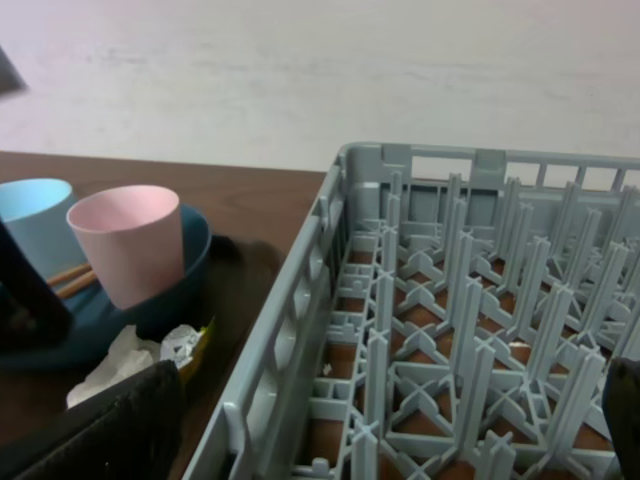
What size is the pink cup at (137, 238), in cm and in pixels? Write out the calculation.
Real span ≈ 9.1 cm
Opposite edges: (113, 190), (163, 290)
Span in the image = √((163 - 113)² + (290 - 190)²) = 112 px
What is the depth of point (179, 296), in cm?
33.4
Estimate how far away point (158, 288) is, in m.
0.330
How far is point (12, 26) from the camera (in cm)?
54.7
